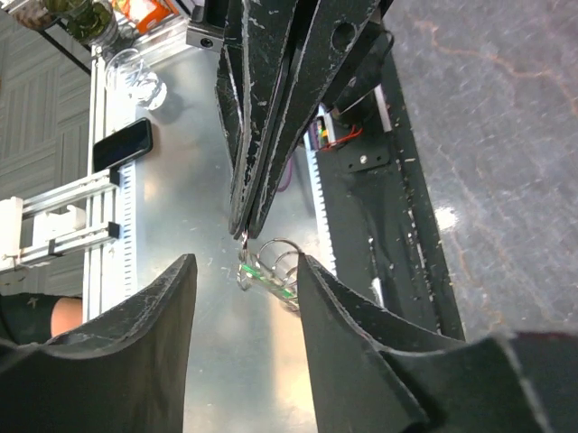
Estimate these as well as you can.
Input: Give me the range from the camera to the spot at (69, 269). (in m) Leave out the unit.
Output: 1.80
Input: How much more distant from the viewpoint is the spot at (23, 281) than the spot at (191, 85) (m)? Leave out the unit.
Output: 1.17
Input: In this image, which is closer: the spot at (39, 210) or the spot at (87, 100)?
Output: spot at (39, 210)
